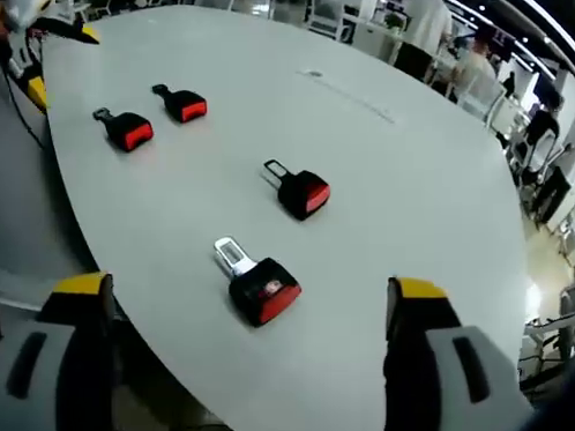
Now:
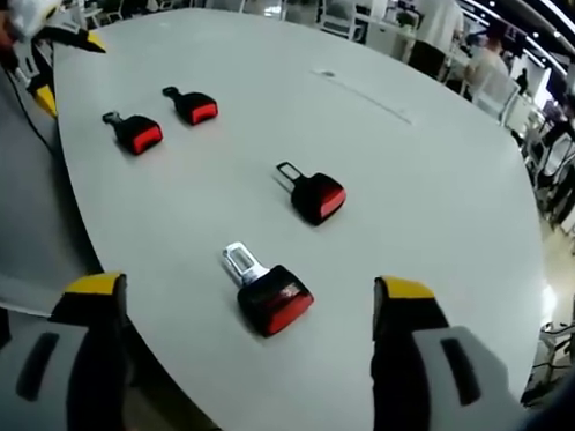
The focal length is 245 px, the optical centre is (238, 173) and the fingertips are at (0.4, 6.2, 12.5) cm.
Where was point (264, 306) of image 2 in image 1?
[255, 297]
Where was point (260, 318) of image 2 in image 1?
[252, 309]
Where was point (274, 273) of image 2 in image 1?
[263, 265]
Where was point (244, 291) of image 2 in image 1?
[235, 283]
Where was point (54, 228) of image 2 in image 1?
[47, 222]
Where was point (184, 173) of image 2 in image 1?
[174, 170]
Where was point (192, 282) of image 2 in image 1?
[184, 275]
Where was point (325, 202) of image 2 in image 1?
[310, 198]
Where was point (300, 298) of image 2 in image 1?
[289, 289]
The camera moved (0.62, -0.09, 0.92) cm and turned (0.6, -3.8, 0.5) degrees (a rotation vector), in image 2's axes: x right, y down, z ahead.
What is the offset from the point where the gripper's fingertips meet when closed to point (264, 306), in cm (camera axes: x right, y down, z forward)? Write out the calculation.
In image 1: (255, 297)
Lens distortion: too large to triangulate
Depth ≈ 16.7 cm
Right of the camera ≈ 2.0 cm
Down from the camera ≈ 10.2 cm
From the fingertips = (right, down, depth) − fingertips = (2.0, 10.2, 16.7) − (0.4, 6.2, 12.5) = (1.6, 4.0, 4.2) cm
If I closed now, would that point be between the fingertips? no
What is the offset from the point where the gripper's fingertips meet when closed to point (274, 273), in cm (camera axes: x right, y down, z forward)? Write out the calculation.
In image 1: (263, 265)
Lens distortion: small
With the camera's turn undone = (263, 265) rotated by (-0.6, 3.8, -0.5) degrees = (281, 269)
Shift in x = 281 − 274 = 7 px, too small to triangulate
Depth ≈ 19.0 cm
Right of the camera ≈ 2.9 cm
Down from the camera ≈ 8.3 cm
From the fingertips = (right, down, depth) − fingertips = (2.9, 8.3, 19.0) − (0.4, 6.2, 12.5) = (2.5, 2.1, 6.5) cm
If I closed now, would that point be between the fingertips? no
